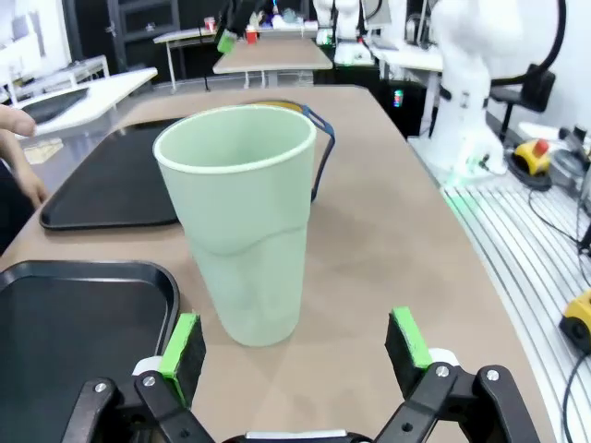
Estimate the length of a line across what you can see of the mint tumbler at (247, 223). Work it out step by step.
True span ≈ 7.2 cm
Edges: (190, 245), (311, 200)
Span in the image = √((311 − 190)² + (245 − 200)²) = 129 px
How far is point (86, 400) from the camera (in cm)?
7.5
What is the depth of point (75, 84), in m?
2.583
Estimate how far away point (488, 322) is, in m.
0.252
